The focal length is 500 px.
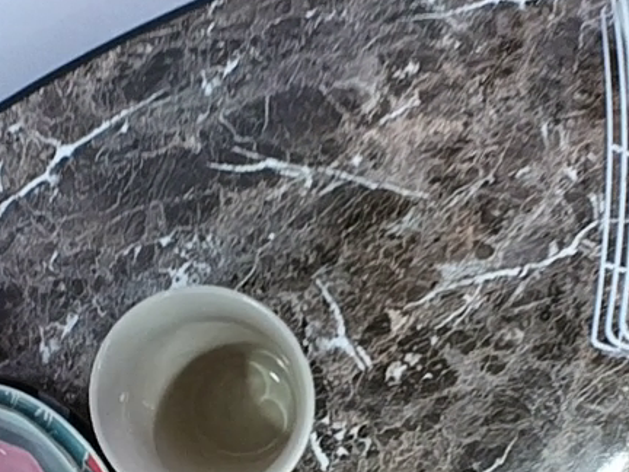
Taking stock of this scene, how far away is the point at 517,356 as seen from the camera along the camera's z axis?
0.326 meters

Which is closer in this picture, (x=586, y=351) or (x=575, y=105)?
(x=586, y=351)

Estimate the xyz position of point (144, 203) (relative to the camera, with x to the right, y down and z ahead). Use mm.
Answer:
(-129, -25, 366)

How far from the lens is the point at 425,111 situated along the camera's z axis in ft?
1.308

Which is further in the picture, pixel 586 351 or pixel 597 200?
pixel 597 200

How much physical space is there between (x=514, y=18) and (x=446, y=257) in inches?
10.78

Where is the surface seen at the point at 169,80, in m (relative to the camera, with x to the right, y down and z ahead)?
(-0.125, -0.135, 0.408)

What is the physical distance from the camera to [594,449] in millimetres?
300

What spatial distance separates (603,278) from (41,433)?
415 mm

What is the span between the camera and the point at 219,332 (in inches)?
10.20

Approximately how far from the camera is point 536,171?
380 mm

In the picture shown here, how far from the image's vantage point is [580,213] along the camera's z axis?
14.47 inches

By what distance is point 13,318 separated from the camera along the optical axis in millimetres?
330

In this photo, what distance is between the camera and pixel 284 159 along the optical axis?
1.246 ft

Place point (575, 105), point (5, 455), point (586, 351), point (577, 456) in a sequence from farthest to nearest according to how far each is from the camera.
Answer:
point (575, 105)
point (586, 351)
point (577, 456)
point (5, 455)

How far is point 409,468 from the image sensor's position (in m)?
0.299

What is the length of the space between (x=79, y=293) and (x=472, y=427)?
0.294 meters

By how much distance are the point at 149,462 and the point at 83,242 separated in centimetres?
21.3

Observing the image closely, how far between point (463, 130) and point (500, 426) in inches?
9.10

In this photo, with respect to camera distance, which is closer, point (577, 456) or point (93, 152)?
point (577, 456)

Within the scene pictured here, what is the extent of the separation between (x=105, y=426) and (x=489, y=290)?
0.269 meters

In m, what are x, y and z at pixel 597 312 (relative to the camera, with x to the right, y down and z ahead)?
(0.202, 0.054, 0.315)

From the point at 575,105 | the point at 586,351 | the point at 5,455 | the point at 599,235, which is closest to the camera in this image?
the point at 5,455
